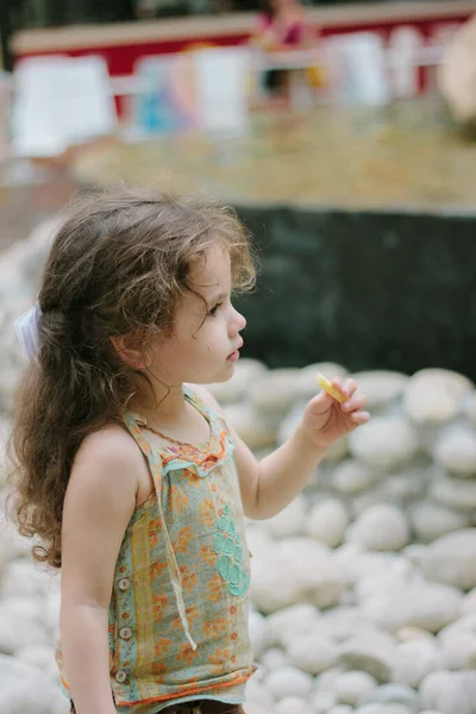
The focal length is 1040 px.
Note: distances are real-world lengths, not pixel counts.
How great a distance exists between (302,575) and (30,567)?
55 centimetres

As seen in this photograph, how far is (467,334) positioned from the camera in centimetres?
244

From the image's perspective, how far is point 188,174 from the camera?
3.24 metres

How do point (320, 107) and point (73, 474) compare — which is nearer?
point (73, 474)

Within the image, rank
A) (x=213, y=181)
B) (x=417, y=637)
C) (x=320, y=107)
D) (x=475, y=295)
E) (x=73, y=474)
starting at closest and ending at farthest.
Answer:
(x=73, y=474) → (x=417, y=637) → (x=475, y=295) → (x=213, y=181) → (x=320, y=107)

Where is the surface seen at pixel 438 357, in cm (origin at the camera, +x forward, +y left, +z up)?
(253, -49, 0)

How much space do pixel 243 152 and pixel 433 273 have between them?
144 centimetres

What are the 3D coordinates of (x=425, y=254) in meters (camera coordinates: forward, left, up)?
(2.42, -0.43, 0.24)

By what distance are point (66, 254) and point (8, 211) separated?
9.04ft

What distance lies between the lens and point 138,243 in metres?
0.99

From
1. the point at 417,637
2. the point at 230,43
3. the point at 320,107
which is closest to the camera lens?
the point at 417,637

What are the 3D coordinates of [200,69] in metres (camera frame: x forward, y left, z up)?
(5.12, 0.18, 1.41)

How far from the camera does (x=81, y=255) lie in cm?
100

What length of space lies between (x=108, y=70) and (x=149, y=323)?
6.51 metres

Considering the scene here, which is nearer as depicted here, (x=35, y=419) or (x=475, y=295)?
(x=35, y=419)

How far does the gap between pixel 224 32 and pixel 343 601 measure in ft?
20.7

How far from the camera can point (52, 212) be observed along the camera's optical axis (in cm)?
325

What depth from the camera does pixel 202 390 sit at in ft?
3.94

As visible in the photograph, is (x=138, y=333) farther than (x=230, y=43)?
No

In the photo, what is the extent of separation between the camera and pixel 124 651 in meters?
1.04

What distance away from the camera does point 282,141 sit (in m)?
3.84

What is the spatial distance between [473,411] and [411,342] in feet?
1.26

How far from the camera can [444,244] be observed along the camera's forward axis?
2379 mm
